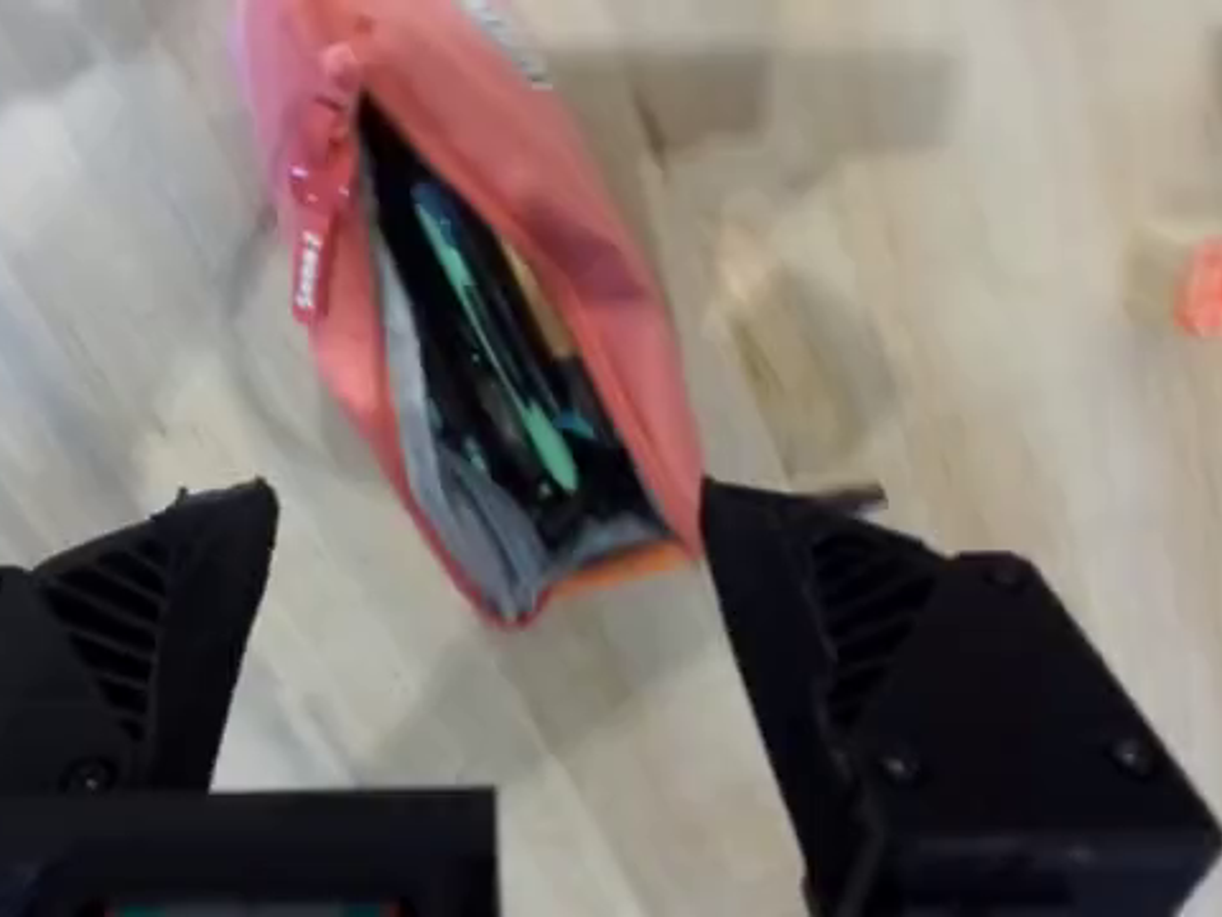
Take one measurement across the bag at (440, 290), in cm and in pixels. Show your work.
Physical size ≈ 8.9 cm
Edges: (314, 346), (615, 214)
Apparent size = √((615 - 314)² + (346 - 214)²) = 329 px
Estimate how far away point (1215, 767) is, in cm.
40.7
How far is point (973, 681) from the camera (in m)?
0.118
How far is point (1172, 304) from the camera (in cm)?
30.5
